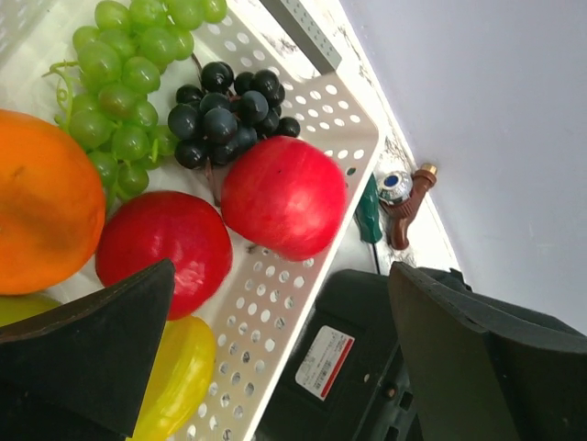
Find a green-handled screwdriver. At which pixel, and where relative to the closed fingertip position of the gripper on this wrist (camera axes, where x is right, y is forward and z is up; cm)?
(370, 226), offset (8.3, 22.2, 1.7)

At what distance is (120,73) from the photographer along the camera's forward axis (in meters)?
0.179

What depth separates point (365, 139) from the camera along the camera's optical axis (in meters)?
0.267

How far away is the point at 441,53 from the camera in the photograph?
0.329m

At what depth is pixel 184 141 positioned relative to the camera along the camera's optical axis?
0.202 meters

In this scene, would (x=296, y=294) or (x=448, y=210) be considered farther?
(x=448, y=210)

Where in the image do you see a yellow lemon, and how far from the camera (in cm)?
[180,377], 20.8 cm

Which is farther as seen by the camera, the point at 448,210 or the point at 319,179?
the point at 448,210

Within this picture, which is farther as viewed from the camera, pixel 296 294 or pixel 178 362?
pixel 296 294

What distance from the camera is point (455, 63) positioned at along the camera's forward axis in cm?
32.8

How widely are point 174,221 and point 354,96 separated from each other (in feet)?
0.473

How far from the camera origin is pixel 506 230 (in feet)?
1.438

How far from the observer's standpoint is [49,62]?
19.7 cm

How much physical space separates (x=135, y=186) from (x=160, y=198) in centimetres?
3.2

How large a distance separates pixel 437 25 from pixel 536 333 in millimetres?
318

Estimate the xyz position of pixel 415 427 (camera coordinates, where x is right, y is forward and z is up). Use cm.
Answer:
(7.7, 22.9, -13.0)

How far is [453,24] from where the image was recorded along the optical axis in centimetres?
30.4

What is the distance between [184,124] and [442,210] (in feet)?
1.274

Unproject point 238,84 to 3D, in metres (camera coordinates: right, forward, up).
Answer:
(-0.037, 0.235, 0.092)
